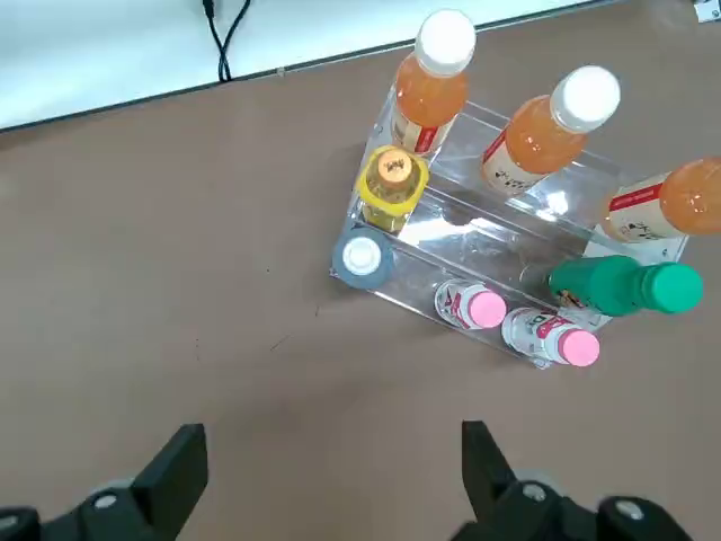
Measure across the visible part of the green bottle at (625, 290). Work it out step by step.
True span ~ 5.9 cm
Opposite edges: (624, 256), (627, 313)
Span in the image = sqrt((627 - 624)**2 + (313 - 256)**2) = 57 px
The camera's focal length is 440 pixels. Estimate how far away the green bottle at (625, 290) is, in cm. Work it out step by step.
Depth = focal length * true span / span in the image = 440 * 5.9 / 57 = 45.5 cm
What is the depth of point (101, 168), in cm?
69.3
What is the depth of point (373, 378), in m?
0.67
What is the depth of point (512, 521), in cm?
8.6
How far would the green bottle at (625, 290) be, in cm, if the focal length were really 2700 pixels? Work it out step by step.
Depth = focal length * true span / span in the image = 2700 * 5.9 / 57 = 279.5 cm
